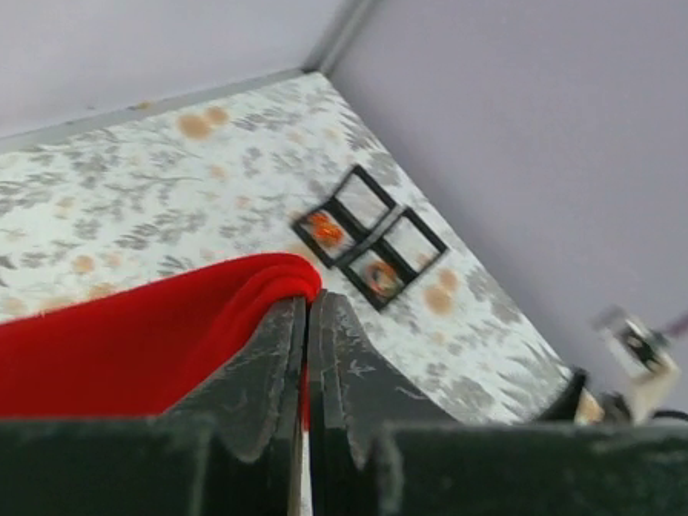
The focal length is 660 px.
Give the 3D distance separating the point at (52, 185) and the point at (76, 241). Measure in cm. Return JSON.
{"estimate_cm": 6.8}
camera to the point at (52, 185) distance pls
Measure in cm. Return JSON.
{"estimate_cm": 63.5}
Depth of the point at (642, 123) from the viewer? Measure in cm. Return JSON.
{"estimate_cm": 71.6}
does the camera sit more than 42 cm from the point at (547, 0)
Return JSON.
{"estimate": true}
